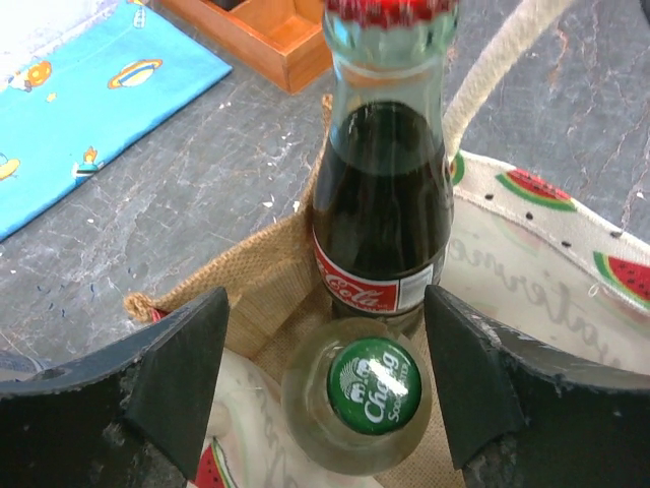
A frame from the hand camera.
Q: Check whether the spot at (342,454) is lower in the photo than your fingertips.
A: yep
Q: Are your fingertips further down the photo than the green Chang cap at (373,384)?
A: nope
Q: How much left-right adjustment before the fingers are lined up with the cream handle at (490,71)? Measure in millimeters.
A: 53 millimeters right
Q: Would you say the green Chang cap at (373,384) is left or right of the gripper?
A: right
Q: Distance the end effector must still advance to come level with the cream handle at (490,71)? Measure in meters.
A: 0.041 meters
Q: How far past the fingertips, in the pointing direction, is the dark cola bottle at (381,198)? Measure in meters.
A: 0.007 meters
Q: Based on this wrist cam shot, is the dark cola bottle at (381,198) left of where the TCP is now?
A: nope
